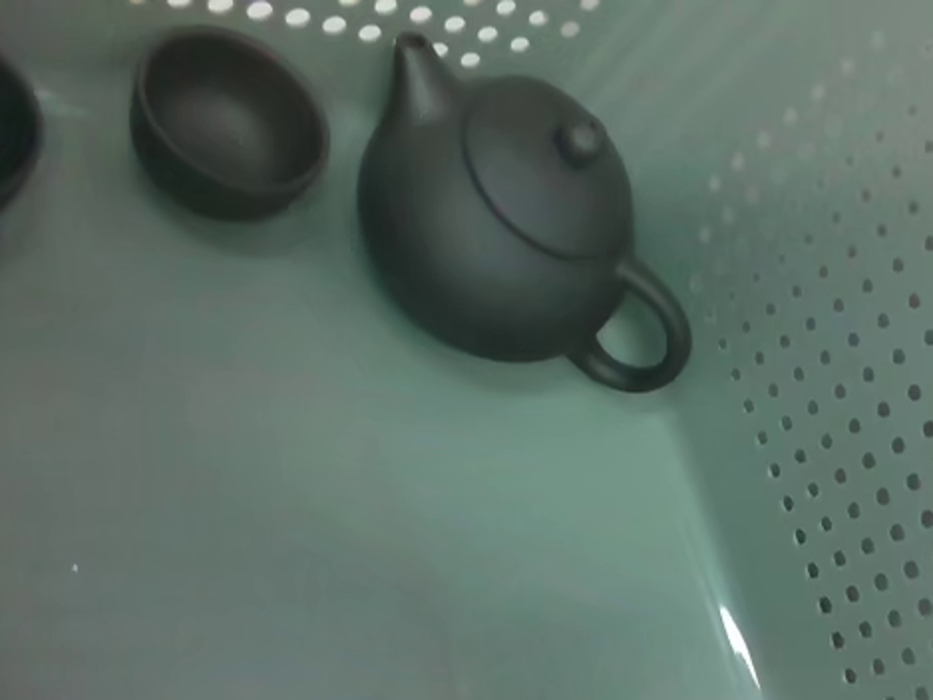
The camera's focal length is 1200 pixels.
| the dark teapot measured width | 8.6 cm |
